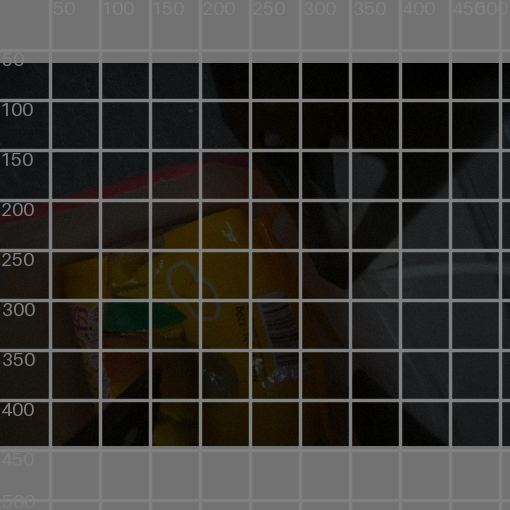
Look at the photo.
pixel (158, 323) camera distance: 117 mm
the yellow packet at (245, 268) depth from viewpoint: 115 mm
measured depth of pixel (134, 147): 327 mm
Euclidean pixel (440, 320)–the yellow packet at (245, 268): 522 mm
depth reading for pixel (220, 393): 112 mm
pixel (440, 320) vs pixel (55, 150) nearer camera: pixel (55, 150)
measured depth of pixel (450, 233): 401 mm
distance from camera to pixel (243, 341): 112 mm
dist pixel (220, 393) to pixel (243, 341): 28 mm
